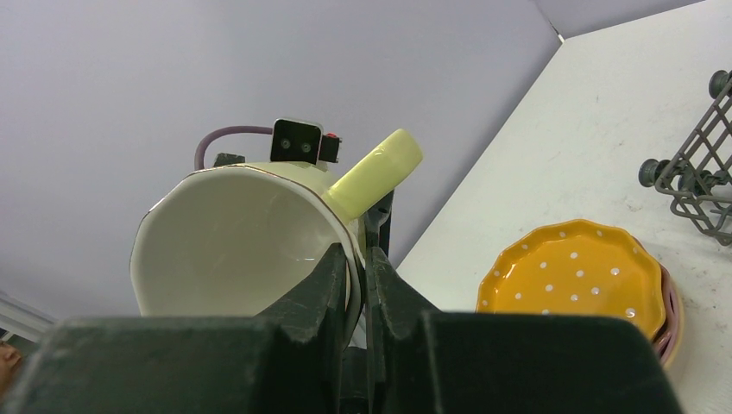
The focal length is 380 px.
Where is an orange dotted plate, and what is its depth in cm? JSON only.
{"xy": [577, 269], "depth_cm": 40.5}
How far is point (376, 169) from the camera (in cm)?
13.2
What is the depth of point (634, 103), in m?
0.557
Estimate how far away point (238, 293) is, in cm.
15.9
